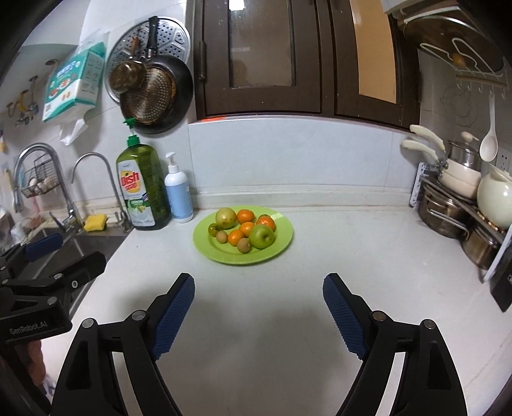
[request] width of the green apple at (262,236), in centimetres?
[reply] 4.9 cm.
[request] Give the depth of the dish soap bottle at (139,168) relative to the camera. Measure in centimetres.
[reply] 38.7 cm.
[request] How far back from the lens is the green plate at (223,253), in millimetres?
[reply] 380 mm.
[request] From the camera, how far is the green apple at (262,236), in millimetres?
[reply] 377 mm.
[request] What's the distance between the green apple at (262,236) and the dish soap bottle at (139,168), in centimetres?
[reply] 32.1 cm.
